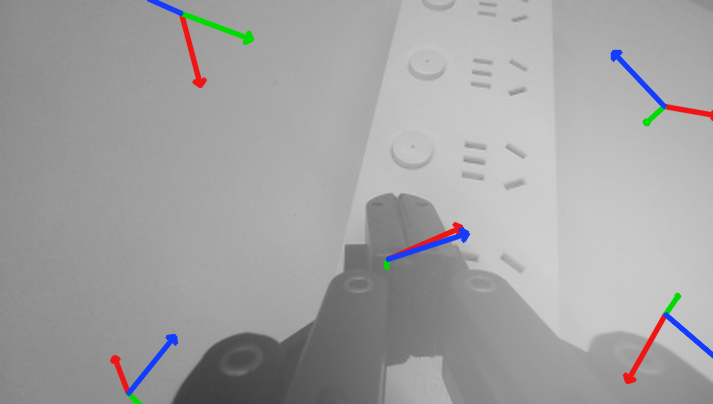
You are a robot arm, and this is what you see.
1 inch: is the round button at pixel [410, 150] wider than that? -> no
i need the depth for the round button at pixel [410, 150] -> Approximately 5.1 inches.
